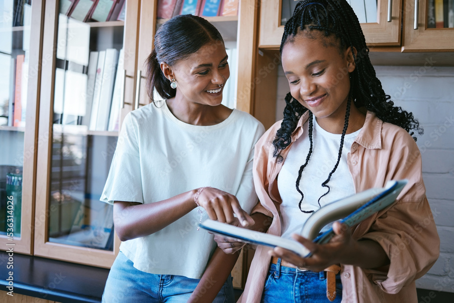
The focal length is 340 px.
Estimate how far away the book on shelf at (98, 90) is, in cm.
160.2
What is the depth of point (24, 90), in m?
1.64
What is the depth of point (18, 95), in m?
1.66
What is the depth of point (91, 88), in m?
1.62
